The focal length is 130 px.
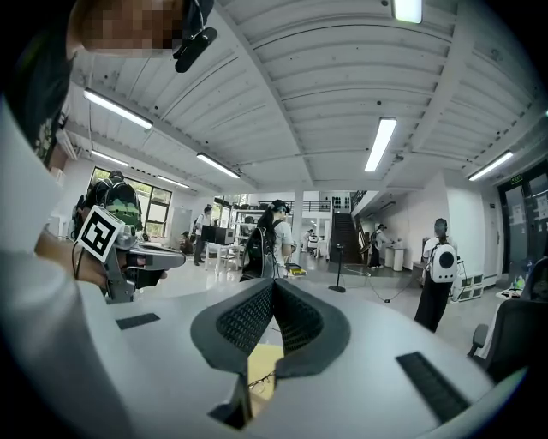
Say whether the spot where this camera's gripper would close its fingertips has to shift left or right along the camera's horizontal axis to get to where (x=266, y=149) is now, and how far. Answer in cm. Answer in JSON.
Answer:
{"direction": "left", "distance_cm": 15.9}

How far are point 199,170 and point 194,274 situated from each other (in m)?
3.092

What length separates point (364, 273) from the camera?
2.901 metres

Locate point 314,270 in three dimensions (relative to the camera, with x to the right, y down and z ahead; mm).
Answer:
(1116, 1551, 3376)

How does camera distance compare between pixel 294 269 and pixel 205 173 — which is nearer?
pixel 294 269

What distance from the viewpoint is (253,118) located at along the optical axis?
5.672ft

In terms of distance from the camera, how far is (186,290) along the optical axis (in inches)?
77.80

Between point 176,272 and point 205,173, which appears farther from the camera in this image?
point 205,173

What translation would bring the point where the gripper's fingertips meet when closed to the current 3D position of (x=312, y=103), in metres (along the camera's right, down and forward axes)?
(0.496, -1.513, 1.245)

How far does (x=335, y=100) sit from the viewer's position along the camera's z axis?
1.232 meters

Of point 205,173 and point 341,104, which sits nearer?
point 341,104

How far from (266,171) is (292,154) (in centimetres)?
112.2

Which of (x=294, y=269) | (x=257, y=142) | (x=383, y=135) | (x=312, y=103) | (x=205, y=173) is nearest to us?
(x=383, y=135)

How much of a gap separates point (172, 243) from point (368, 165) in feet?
22.390

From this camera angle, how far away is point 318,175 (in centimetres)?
338.8

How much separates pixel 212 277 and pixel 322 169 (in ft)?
12.455

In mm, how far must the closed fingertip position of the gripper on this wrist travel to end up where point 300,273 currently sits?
1888

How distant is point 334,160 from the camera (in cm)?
257.2

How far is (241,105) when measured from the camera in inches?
57.93

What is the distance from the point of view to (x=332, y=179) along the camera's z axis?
349.9 cm

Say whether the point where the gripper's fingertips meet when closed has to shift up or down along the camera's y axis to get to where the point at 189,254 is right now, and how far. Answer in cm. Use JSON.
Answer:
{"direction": "down", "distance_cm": 146.8}

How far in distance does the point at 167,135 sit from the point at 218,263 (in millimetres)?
3155

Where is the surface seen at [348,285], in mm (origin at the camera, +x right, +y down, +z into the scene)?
(1876, 1772, 2786)

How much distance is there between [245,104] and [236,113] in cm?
23.8

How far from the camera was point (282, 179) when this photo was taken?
3971mm

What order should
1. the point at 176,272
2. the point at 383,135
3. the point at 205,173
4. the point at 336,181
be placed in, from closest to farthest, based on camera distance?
the point at 383,135, the point at 176,272, the point at 336,181, the point at 205,173

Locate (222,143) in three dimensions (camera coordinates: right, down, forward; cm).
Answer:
(-109.3, -148.6, 239.6)
